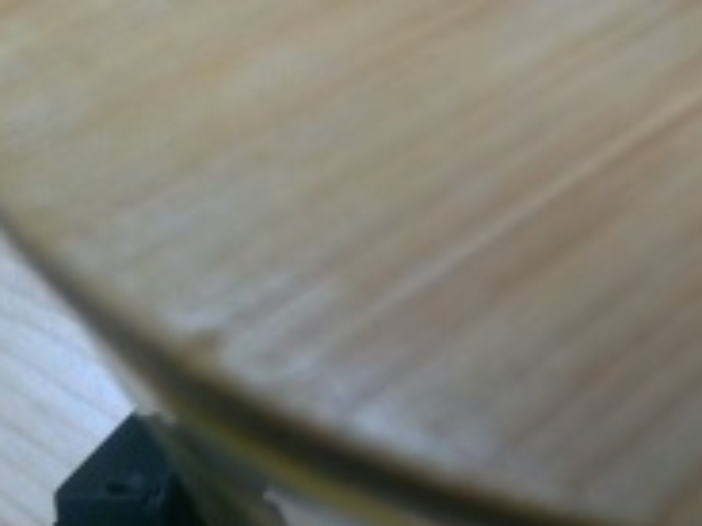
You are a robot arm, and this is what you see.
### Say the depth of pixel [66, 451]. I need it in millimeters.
approx. 192 mm

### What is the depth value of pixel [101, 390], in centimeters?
approx. 20.1 cm

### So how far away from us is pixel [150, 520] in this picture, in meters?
approx. 0.074 m

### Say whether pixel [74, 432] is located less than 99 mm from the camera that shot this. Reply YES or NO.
NO

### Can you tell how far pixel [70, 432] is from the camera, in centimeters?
approx. 19.5 cm

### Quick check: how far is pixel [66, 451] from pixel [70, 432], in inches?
approx. 0.2 in

